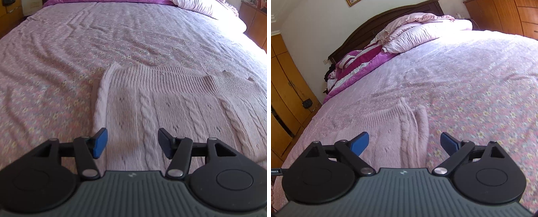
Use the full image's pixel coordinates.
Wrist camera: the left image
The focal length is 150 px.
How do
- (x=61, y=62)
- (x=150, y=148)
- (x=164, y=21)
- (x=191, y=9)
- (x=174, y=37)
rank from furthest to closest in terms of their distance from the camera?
(x=191, y=9) > (x=164, y=21) > (x=174, y=37) > (x=61, y=62) > (x=150, y=148)

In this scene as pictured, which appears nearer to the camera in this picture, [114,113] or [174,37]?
[114,113]

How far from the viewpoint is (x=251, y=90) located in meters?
0.316

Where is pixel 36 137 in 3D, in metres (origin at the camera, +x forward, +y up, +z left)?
(0.182, -0.047, 0.146)

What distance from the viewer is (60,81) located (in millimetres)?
254

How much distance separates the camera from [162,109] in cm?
23.9

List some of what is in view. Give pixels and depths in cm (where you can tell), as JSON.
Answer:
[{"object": "bed", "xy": [52, 57], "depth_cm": 31.1}, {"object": "pale pink cable-knit sweater", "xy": [180, 107]}]

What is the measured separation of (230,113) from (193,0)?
1.102 metres

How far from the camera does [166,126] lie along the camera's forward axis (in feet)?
0.692

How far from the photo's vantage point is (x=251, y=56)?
54.8cm

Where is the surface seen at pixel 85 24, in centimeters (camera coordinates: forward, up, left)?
(50.3, 34.1, 19.9)

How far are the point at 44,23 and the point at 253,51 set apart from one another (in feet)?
3.937

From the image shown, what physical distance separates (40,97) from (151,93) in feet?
0.681

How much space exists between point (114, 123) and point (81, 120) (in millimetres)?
53

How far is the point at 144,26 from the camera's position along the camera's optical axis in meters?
0.503

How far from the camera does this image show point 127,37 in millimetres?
420

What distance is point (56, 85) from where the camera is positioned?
0.255m

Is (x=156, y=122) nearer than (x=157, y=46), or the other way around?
(x=156, y=122)
